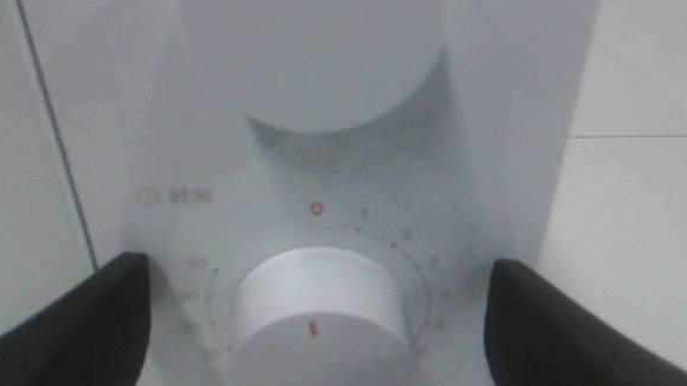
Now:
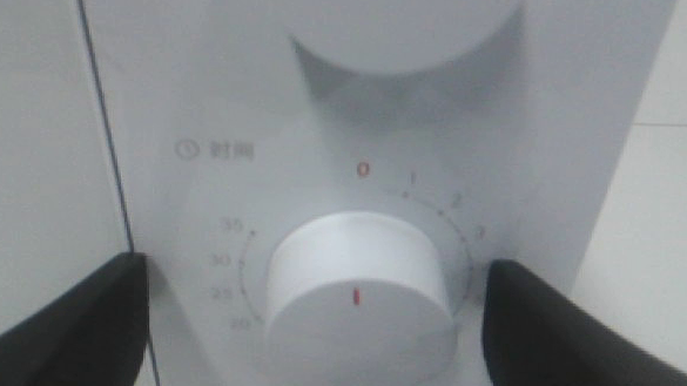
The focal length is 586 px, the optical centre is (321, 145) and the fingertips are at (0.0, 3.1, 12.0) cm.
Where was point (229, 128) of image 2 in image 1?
[186, 177]
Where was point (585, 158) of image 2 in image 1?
[526, 189]
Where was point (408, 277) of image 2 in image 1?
[362, 309]
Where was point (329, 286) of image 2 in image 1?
[287, 320]
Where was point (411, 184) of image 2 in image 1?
[363, 221]
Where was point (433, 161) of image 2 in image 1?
[382, 199]
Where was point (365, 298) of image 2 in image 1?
[322, 330]
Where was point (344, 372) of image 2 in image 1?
out of view
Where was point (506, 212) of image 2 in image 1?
[457, 241]
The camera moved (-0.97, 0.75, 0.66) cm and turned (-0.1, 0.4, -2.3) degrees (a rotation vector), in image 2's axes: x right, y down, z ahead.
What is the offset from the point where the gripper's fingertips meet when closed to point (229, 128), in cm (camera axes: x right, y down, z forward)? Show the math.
In image 1: (186, 177)
Lens distortion: small
With the camera's turn undone = (186, 177) rotated by (0.1, -0.4, 2.3) degrees = (181, 170)
Shift in x = 181 - 229 = -48 px
Pixels from centre = 181 - 321 = -140 px
Depth = (focal length * move right - pixels from centre * move ahead) / shift = (586 * (-0.97) - (-140) * 0.66) / (-48) = (-568.42 - (-92.4)) / (-48) = -476.02 / (-48) = 9.9 cm
Right of the camera = (x - centre x) * depth / focal length = (229 - 321) * 9.9 / 586 = -1.6 cm
Down from the camera = (y - centre y) * depth / focal length = (128 - 145) * 9.9 / 586 = -0.3 cm
From the fingertips = (right, down, depth) - fingertips = (-1.6, -0.3, 9.9) - (0.0, 3.1, 12.0) = (-1.6, -3.4, -2.1) cm
If I closed now, would that point be between the fingertips? no
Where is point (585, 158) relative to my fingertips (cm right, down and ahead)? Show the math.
In image 1: (526, 189)
Lens distortion: small
With the camera's turn undone = (526, 189) rotated by (0.1, -0.4, 2.3) degrees = (519, 196)
Shift in x = 519 - 585 = -66 px
Pixels from centre = 519 - 321 = 198 px
Depth = (focal length * move right - pixels from centre * move ahead) / shift = (586 * (-0.97) - 198 * 0.66) / (-66) = (-568.42 - 130.68) / (-66) = -699.1 / (-66) = 10.6 cm
Right of the camera = (x - centre x) * depth / focal length = (585 - 321) * 10.6 / 586 = 4.8 cm
Down from the camera = (y - centre y) * depth / focal length = (158 - 145) * 10.6 / 586 = 0.2 cm
From the fingertips = (right, down, depth) - fingertips = (4.8, 0.2, 10.6) - (0.0, 3.1, 12.0) = (4.8, -2.9, -1.4) cm
If I closed now, would that point be between the fingertips? no
